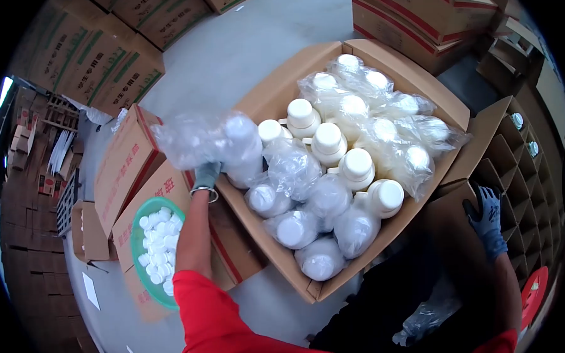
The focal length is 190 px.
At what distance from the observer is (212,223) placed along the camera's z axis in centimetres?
60.8

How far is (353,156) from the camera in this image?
0.495m

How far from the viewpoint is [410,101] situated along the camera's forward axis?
46.1 cm

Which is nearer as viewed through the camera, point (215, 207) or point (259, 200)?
point (259, 200)

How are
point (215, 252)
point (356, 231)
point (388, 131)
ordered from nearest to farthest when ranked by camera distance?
point (356, 231) < point (388, 131) < point (215, 252)

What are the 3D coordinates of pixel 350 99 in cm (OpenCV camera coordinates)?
(20.4, -23.1, 52.5)

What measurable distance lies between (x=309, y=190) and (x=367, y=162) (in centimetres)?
18.2

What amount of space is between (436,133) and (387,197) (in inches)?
9.49

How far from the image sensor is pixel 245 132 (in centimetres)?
46.0

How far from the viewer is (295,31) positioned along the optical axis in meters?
1.007

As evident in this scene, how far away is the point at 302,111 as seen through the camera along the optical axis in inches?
22.68

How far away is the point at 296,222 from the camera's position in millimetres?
506

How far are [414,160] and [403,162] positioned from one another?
0.106 ft

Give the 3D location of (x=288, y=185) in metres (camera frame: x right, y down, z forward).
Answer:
(0.015, 0.023, 0.505)

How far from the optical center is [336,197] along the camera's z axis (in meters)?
0.482

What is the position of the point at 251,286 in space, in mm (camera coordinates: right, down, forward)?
(-130, 465, 718)

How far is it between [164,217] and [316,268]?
488 millimetres

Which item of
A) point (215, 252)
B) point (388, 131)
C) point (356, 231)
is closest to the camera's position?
point (356, 231)

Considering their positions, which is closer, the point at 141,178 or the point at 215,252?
the point at 215,252

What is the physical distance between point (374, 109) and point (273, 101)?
1.078 feet

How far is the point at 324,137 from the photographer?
0.538 m

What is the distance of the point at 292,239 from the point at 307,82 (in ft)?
1.611
